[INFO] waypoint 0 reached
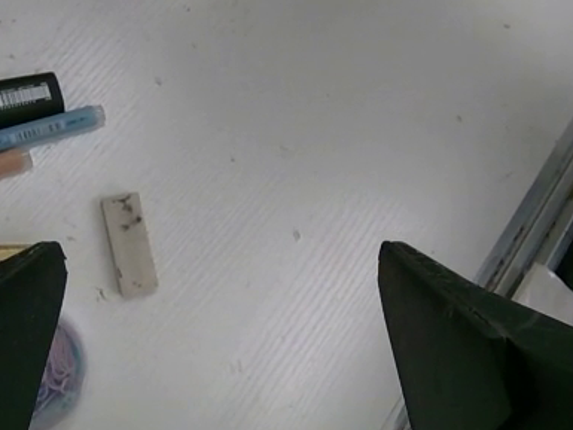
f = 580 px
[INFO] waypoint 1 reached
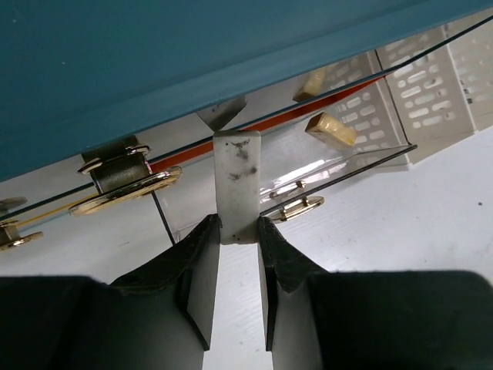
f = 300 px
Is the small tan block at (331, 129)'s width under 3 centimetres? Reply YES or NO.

YES

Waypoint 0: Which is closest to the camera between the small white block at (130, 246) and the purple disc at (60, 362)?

The purple disc

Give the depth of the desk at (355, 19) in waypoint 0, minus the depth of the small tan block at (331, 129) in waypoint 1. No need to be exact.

18 centimetres

